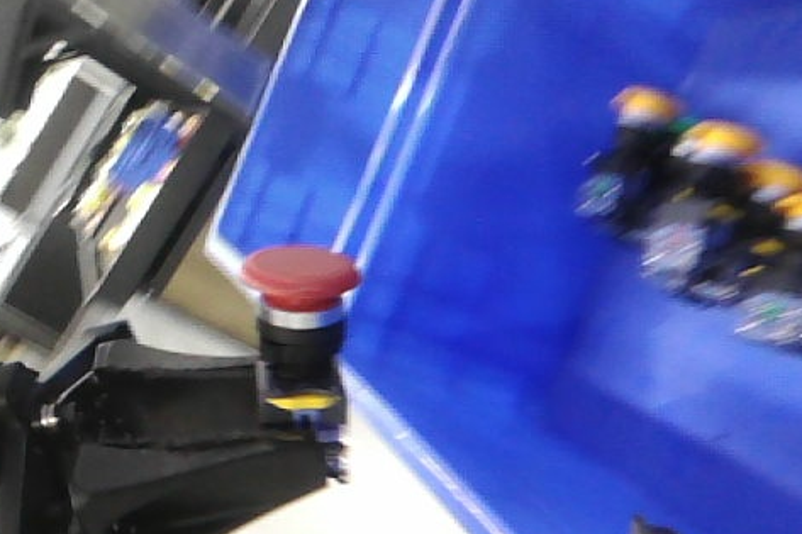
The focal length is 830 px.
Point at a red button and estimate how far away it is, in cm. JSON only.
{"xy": [299, 277], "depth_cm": 25.8}
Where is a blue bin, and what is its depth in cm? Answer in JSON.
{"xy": [567, 400], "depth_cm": 55.4}
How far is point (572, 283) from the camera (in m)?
0.56
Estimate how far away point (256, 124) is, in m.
0.91
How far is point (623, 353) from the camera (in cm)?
52.0
